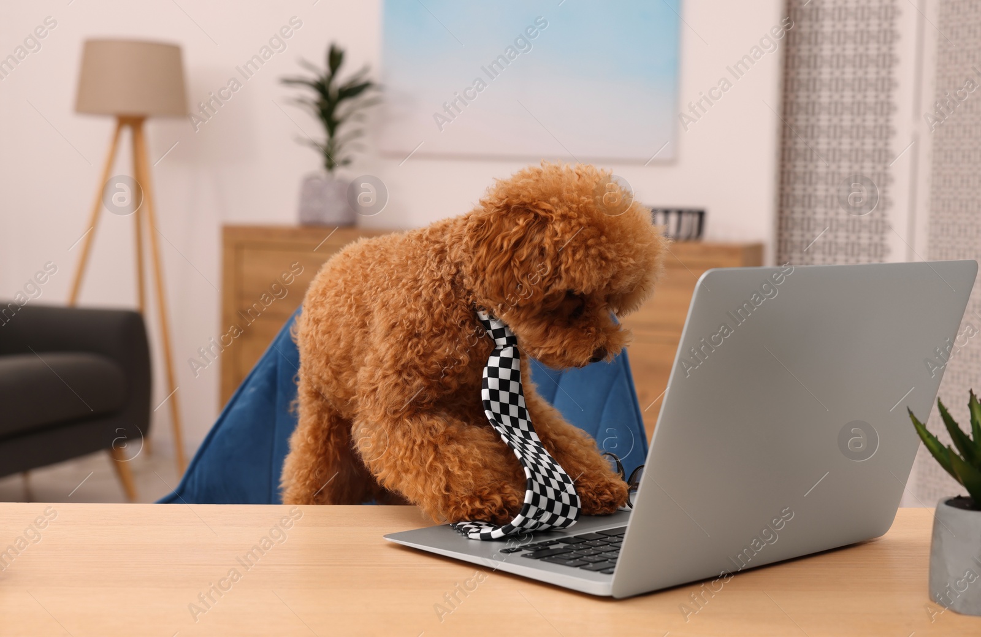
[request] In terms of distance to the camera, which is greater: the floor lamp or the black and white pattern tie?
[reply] Of the floor lamp and the black and white pattern tie, the one with the larger depth is the floor lamp.
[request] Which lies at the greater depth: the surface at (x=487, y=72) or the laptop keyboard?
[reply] Ranking the surface at (x=487, y=72) and the laptop keyboard by depth, the farther comes out as the surface at (x=487, y=72).
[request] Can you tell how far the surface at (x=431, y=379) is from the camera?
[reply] From the look of it, the surface at (x=431, y=379) is 4.7 feet from the camera.
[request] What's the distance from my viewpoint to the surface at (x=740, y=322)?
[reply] The surface at (x=740, y=322) sits 4.0 feet from the camera.
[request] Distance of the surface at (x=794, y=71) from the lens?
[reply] The picture puts the surface at (x=794, y=71) at a depth of 12.2 feet.
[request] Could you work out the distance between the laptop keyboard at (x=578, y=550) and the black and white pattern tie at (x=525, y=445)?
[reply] The 3D distance between the laptop keyboard at (x=578, y=550) and the black and white pattern tie at (x=525, y=445) comes to 0.5 feet.
